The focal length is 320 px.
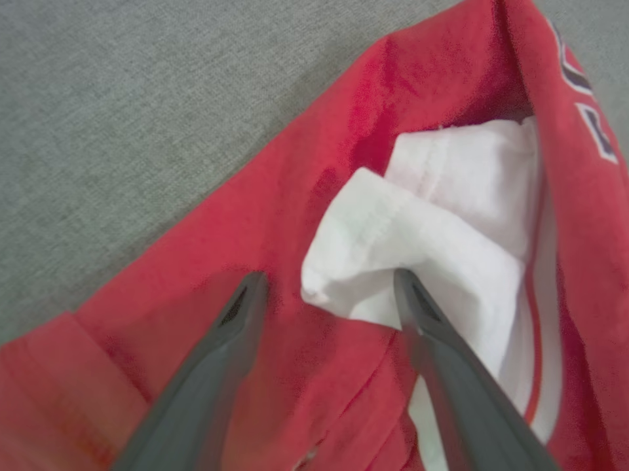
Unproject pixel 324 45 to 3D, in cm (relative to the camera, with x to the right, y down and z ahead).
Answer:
(0.4, -9.3, 15.3)

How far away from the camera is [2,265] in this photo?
0.363 ft

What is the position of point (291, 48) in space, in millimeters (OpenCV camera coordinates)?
(-11, -88, 149)

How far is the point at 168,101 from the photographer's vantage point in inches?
5.16

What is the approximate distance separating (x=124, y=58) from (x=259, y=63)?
0.177 ft

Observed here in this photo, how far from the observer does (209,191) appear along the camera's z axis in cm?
13.1

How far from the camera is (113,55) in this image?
0.419 ft

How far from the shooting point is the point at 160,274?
11.6 cm

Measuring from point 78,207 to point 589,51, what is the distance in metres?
0.337

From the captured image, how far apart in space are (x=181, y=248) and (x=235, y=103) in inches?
2.60

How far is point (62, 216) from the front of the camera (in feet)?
0.384

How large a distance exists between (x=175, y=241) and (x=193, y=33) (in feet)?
0.299

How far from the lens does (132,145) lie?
12.6 centimetres

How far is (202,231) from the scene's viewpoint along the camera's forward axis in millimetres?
118

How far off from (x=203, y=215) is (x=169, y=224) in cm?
1.5

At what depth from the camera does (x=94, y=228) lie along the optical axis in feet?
0.391

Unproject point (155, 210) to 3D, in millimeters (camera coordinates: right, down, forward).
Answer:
(-60, -10, 125)

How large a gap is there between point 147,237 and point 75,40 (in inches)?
3.27
